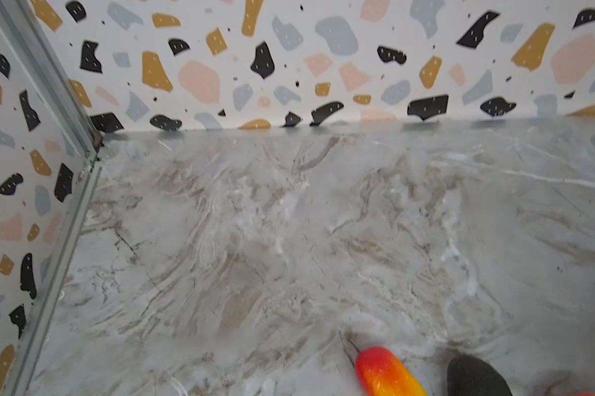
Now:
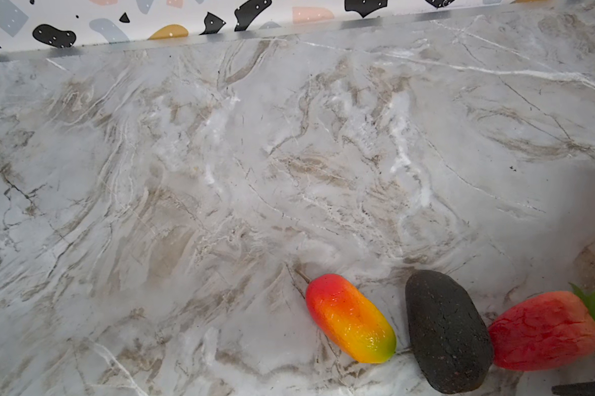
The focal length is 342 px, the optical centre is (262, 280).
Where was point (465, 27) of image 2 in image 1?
[518, 137]
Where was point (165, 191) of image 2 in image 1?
[241, 256]
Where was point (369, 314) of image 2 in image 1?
[412, 388]
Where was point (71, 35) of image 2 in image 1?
[178, 122]
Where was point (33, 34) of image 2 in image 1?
[150, 121]
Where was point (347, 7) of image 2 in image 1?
[409, 113]
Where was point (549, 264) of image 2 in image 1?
[593, 365]
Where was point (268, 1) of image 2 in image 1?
[340, 106]
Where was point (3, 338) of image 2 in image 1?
[100, 362]
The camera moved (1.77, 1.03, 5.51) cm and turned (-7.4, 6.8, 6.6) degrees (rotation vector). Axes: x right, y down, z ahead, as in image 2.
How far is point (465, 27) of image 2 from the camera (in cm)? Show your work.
Same point in image 1: (518, 137)
Lens distortion: small, but non-square pixels can throw off triangulation
Depth by eye ≈ 42.1 cm
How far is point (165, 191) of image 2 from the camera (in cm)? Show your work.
Same point in image 1: (241, 256)
Lens distortion: small, but non-square pixels can throw off triangulation
Depth by eye ≈ 34.5 cm
